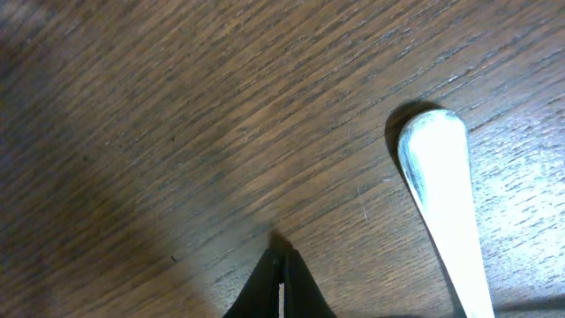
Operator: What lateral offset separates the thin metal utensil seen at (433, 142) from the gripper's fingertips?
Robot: About 4.2 cm right.
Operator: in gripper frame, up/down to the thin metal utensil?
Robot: Go 4.2 cm up.
